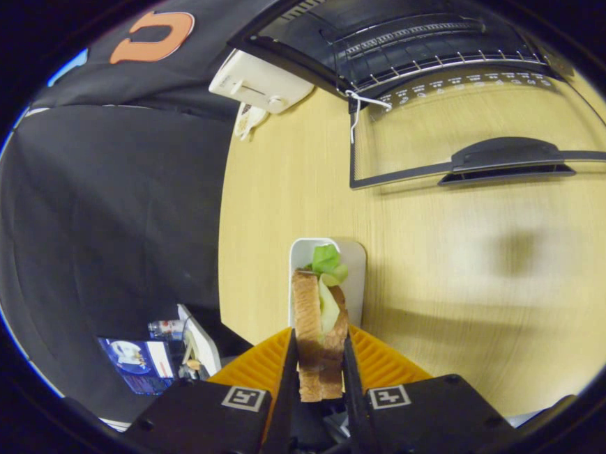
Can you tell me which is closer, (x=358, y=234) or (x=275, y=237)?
(x=358, y=234)

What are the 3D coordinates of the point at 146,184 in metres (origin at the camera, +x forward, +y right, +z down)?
(0.677, -0.596, -0.195)

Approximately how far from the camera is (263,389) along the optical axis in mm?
67

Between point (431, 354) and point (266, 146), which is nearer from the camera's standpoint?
point (431, 354)

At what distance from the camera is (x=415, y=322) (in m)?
0.170

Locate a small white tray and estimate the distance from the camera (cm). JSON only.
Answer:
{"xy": [356, 264], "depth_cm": 21.0}

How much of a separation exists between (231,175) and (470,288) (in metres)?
0.540

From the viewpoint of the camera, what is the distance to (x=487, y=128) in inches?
5.28

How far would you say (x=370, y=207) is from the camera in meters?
0.233

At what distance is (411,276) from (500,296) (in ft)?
0.295

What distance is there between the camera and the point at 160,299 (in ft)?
2.632

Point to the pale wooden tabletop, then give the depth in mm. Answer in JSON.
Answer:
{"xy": [496, 278], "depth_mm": 126}

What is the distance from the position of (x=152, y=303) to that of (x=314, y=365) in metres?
1.006

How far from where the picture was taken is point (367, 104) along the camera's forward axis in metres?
0.232

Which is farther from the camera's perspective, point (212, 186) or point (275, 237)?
point (212, 186)

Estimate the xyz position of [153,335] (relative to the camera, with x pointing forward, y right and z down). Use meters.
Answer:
(0.740, -0.715, 0.557)

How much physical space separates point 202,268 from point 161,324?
0.381 m

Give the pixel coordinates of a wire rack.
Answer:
(426, 66)

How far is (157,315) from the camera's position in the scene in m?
0.796

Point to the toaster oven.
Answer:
(398, 42)

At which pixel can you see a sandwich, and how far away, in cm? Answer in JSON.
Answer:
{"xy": [321, 320], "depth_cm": 11.8}

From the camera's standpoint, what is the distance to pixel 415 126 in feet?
0.635
